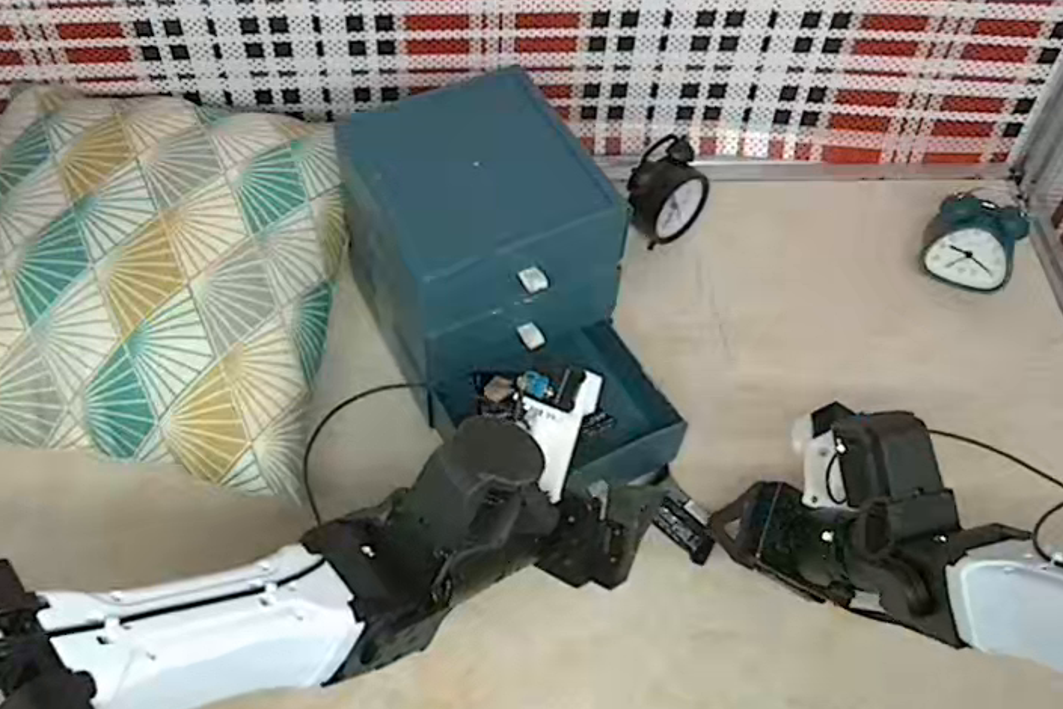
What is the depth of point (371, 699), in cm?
87.3
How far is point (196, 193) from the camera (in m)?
0.991
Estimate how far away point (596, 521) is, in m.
0.731
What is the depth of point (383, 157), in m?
0.946
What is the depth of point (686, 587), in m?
0.933
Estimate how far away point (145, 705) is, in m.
0.495
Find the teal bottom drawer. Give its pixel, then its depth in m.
(632, 420), 1.022 m
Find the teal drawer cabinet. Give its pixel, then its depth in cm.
(487, 242), 87.4 cm
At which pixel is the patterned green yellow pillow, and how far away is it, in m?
(133, 273), 0.944 m
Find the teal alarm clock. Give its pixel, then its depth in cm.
(971, 242), 110.4 cm
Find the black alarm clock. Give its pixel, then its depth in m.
(667, 193), 1.121 m
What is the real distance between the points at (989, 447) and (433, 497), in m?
0.475
